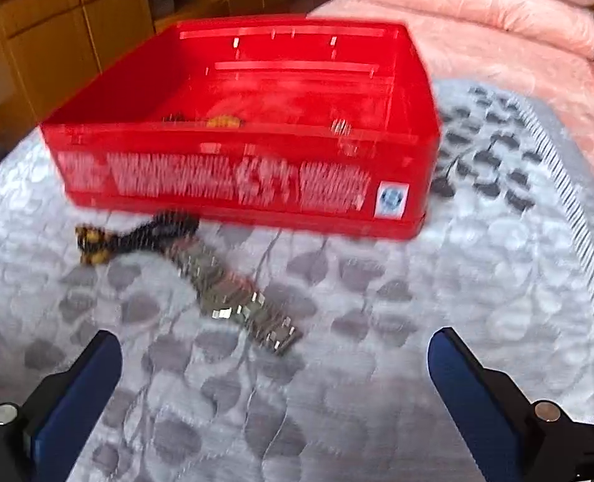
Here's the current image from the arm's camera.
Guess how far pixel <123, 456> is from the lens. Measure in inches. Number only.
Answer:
5.3
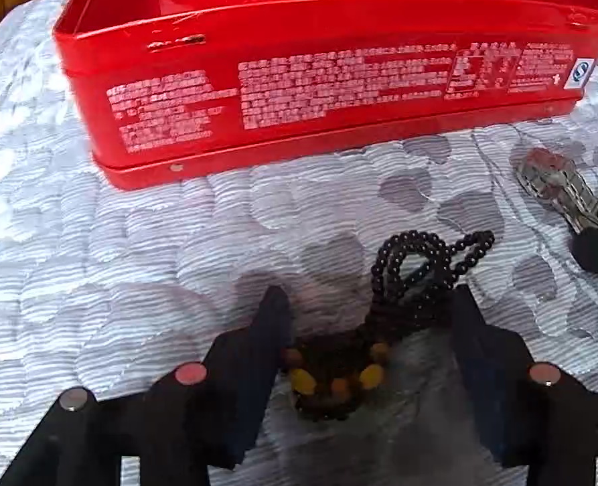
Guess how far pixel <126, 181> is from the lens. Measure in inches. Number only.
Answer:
5.9
